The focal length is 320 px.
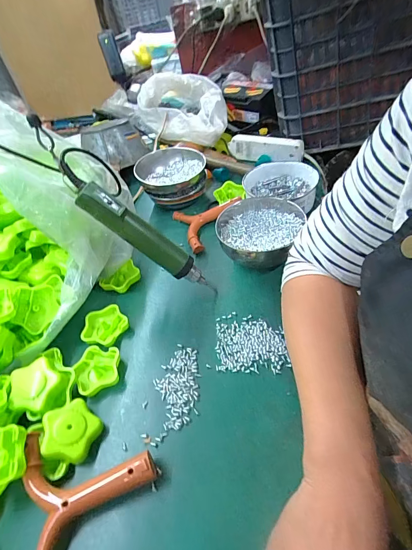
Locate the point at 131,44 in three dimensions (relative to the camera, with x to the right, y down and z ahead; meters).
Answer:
(-0.173, -0.530, 0.733)

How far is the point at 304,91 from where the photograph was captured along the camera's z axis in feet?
1.931

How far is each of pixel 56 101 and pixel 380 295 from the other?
1.460m

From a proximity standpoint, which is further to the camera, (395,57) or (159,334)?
(395,57)

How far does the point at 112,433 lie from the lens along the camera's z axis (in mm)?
388

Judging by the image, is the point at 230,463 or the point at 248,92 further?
the point at 248,92

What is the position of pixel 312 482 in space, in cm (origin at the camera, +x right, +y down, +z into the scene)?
(8.2, 16.0, 24.5)

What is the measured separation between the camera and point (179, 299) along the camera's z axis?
0.515 meters

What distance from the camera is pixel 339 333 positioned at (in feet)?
0.977

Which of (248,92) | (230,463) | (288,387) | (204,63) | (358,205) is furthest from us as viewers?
(204,63)

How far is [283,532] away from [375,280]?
0.665ft

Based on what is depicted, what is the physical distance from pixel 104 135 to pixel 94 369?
49.7 centimetres

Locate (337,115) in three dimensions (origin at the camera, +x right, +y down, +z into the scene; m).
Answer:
(0.254, -0.309, 0.616)

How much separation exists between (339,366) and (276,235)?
279 mm

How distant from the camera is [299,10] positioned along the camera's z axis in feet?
1.533

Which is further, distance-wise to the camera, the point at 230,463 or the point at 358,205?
the point at 230,463

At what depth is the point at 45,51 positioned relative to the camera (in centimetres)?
107.5

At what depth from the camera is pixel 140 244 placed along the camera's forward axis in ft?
1.490

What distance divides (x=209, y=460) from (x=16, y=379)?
0.820 feet

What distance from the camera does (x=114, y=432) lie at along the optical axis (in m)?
0.388

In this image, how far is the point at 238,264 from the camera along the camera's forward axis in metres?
0.527

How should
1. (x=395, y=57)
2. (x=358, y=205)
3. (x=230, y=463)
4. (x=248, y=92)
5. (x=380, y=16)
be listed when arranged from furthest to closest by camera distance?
(x=248, y=92), (x=395, y=57), (x=380, y=16), (x=230, y=463), (x=358, y=205)

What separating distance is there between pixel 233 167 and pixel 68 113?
3.349ft
